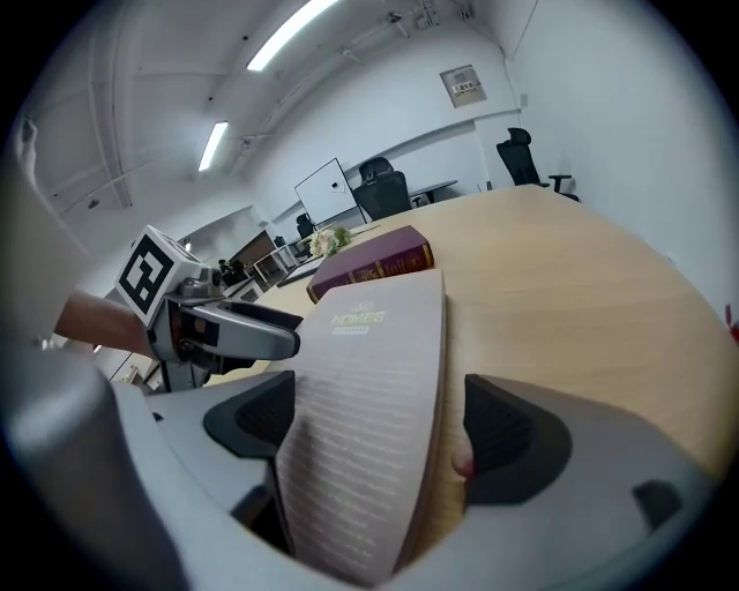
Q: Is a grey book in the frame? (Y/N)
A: Y
